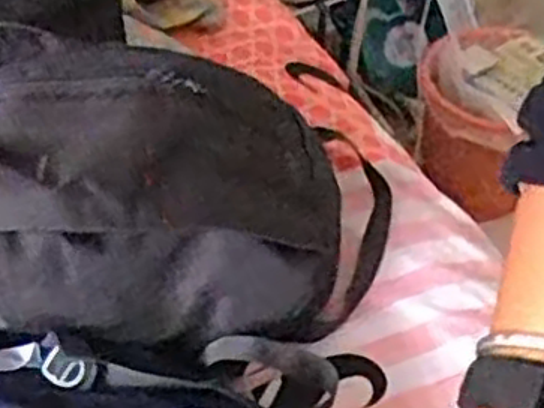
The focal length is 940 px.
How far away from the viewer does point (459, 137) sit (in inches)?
55.68

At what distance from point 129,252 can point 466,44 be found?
1.049m

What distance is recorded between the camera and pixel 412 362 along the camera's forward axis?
69.8 centimetres

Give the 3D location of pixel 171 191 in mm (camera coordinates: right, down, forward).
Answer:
(-66, -8, 617)

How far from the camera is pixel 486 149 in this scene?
4.669 ft

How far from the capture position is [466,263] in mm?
766

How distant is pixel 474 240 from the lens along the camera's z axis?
0.792 metres

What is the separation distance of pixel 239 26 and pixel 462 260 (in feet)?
1.140

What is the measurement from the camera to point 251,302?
649mm

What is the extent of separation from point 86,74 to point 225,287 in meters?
0.186

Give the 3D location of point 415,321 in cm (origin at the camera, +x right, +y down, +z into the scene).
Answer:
(10.6, 8.8, 72.3)

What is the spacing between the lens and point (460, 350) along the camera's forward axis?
2.313 feet

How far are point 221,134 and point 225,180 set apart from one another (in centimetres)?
3.9

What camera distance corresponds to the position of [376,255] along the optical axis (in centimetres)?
76.7

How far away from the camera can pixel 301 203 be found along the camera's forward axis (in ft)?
2.225

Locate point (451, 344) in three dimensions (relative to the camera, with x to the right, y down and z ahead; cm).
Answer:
(12.9, 10.2, 70.9)
